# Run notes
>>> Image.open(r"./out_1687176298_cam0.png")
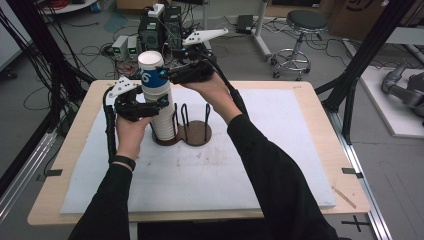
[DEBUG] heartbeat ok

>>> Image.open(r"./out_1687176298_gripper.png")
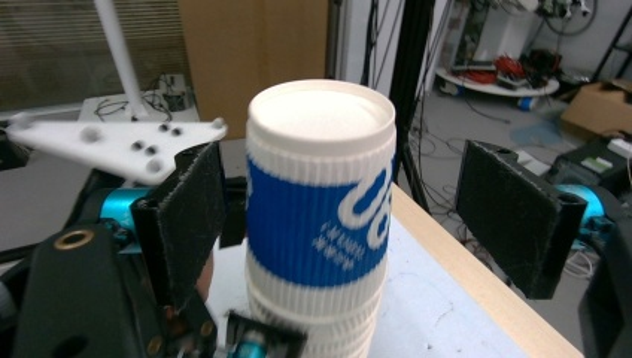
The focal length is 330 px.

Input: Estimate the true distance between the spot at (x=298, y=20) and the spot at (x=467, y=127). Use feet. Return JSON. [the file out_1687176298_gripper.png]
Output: {"estimate_ft": 4.3}
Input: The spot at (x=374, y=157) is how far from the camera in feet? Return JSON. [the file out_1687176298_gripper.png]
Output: {"estimate_ft": 0.4}
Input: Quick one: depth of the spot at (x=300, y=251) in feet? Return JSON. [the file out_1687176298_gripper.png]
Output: {"estimate_ft": 0.4}
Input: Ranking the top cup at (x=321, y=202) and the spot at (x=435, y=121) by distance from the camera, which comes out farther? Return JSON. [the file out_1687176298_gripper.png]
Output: {"estimate": "spot at (x=435, y=121)"}
